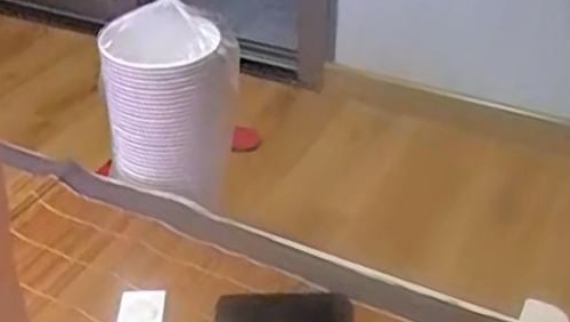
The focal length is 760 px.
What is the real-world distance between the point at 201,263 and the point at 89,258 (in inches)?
5.78

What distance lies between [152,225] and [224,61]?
25.4 centimetres

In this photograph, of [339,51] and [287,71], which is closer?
[287,71]

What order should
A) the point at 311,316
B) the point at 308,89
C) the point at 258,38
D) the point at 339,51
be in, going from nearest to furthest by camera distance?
1. the point at 311,316
2. the point at 308,89
3. the point at 258,38
4. the point at 339,51

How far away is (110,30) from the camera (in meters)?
1.05

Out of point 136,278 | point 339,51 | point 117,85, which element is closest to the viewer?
point 136,278

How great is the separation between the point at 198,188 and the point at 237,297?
267 millimetres

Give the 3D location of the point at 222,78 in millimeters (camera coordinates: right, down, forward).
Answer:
(-88, -118, 1070)

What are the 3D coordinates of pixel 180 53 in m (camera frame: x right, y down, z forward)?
(-0.141, -0.146, 1.014)

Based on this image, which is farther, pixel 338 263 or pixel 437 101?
pixel 437 101

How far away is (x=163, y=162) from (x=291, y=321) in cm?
34.1

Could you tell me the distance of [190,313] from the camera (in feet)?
2.81

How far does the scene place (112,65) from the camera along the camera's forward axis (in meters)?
1.02

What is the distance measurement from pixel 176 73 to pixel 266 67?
128.5 centimetres

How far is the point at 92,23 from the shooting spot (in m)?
2.51

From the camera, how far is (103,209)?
0.99 meters

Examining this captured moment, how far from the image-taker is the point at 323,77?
2062mm

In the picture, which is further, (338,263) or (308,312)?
(338,263)

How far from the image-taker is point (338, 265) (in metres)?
0.94

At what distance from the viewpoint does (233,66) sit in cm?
106.5

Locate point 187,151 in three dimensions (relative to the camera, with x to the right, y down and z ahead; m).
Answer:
(-0.141, -0.014, 1.085)

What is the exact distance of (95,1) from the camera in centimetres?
246.9

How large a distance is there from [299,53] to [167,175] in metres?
1.16
